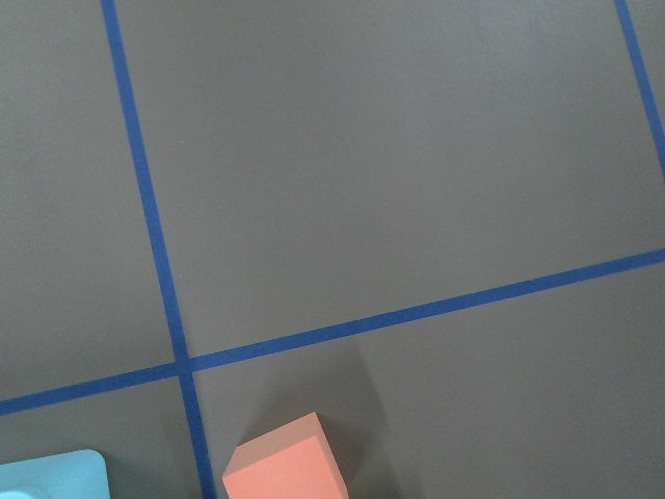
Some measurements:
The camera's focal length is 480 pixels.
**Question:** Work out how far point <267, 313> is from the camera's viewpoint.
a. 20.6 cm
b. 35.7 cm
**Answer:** b. 35.7 cm

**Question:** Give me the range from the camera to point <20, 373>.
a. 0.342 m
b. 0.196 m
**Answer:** a. 0.342 m

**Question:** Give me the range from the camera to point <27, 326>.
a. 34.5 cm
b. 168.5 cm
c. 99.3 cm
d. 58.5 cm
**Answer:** a. 34.5 cm

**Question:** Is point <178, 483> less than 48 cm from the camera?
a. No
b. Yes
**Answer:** b. Yes

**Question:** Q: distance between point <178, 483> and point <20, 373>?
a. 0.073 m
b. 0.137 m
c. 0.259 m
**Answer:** b. 0.137 m

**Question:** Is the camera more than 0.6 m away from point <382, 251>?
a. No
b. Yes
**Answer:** a. No

